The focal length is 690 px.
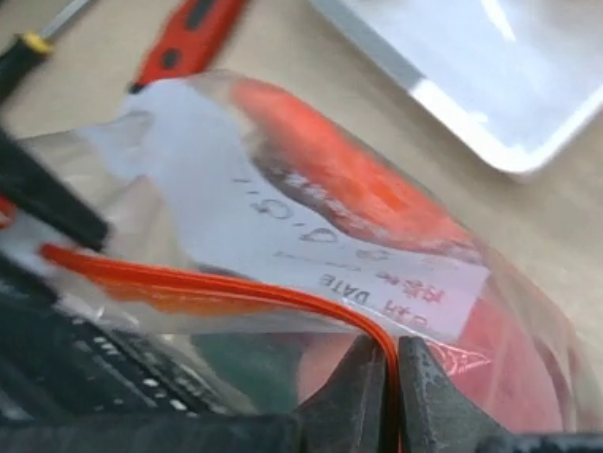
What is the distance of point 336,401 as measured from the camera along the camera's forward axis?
101 mm

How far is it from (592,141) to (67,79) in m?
0.325

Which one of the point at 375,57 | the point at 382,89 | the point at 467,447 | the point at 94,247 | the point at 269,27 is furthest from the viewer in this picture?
the point at 269,27

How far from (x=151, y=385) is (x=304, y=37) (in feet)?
0.720

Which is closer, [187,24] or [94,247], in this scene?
[94,247]

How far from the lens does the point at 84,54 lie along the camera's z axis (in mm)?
455

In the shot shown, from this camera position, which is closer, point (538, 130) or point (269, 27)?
point (538, 130)

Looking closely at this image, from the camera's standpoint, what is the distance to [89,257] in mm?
140

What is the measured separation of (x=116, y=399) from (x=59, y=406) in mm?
34

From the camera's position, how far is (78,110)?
1.476ft

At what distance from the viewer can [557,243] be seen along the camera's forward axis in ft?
1.159

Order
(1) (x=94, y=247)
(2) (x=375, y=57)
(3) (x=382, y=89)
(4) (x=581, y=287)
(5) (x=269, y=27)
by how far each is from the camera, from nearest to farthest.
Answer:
(1) (x=94, y=247) < (2) (x=375, y=57) < (4) (x=581, y=287) < (3) (x=382, y=89) < (5) (x=269, y=27)

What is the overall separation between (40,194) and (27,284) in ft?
0.059

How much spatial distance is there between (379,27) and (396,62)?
10.1 cm

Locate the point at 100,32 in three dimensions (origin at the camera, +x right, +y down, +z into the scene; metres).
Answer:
(-0.127, -0.124, 0.454)

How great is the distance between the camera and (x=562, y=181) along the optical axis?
1.171ft

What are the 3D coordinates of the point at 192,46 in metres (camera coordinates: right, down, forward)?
(-0.064, -0.107, 0.417)

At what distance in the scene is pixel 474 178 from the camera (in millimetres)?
371

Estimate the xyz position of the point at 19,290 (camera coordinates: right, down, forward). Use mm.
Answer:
(-51, 11, 135)

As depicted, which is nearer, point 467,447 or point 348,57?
point 467,447

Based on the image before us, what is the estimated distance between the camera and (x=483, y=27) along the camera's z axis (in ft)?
1.239

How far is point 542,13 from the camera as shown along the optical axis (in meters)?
0.369

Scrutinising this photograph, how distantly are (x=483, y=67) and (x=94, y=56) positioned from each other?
9.69 inches
